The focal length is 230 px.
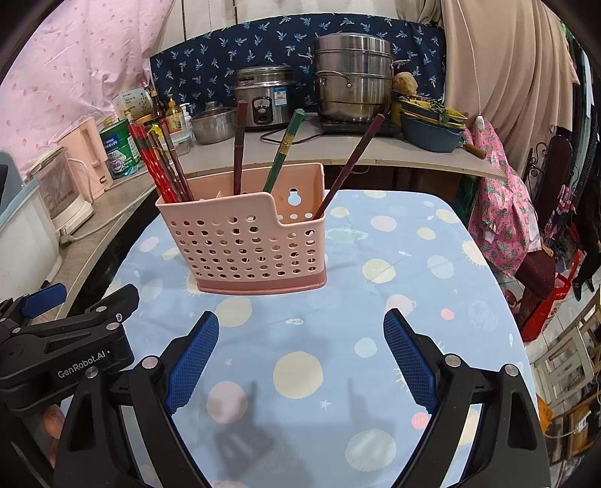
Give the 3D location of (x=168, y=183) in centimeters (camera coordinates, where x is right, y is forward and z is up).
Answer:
(-15.9, 23.6, 8.2)

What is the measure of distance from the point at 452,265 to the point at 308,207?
23.9cm

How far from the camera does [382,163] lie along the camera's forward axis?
54.6 cm

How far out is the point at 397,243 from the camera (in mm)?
352

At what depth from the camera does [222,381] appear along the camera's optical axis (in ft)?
0.705

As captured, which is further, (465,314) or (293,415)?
(465,314)

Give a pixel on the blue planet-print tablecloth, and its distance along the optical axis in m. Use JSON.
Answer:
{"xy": [394, 270], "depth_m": 0.312}

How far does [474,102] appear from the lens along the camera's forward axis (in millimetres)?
678

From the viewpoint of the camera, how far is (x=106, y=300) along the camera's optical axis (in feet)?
0.323

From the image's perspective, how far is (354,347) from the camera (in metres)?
0.237

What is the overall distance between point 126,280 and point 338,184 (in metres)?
0.386

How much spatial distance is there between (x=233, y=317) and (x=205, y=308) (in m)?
0.045

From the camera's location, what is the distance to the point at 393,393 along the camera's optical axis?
0.193 meters

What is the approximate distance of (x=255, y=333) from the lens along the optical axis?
259 mm

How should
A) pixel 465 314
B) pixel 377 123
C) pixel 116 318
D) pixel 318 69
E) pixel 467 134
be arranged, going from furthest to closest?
1. pixel 467 134
2. pixel 318 69
3. pixel 465 314
4. pixel 377 123
5. pixel 116 318

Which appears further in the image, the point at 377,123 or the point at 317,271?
the point at 317,271

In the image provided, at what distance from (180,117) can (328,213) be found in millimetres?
863

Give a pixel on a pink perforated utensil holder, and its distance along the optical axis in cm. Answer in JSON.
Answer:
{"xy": [248, 248], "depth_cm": 25.1}

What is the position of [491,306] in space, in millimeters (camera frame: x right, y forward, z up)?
(270, 244, -77)
